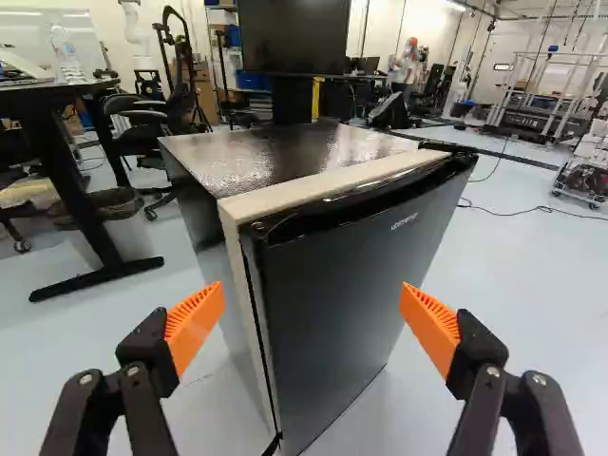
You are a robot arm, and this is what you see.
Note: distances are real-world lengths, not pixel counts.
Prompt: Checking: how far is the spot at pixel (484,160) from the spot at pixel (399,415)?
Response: 4.16 m.

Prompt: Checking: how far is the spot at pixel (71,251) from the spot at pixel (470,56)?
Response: 10.84 m.

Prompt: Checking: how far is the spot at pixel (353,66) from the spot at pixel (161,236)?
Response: 7.27 m.

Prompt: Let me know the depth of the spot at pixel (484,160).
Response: 3.55 m.

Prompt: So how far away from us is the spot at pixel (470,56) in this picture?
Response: 7.30 m.

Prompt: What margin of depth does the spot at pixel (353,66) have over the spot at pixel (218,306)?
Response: 6.21 m.

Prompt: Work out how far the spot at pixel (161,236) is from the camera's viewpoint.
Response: 1.43 m.

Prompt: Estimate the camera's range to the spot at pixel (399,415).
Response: 0.72 m.

